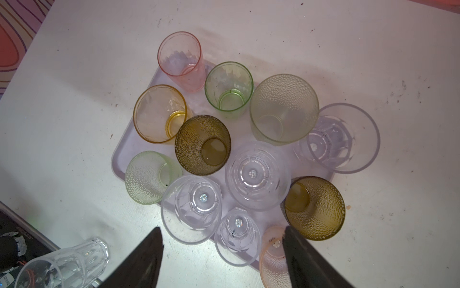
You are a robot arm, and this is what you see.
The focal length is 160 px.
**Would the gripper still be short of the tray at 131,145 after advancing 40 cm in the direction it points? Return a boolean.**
False

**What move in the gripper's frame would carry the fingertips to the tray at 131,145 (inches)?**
7.5 in to the left, then 2.6 in down, then 9.3 in forward

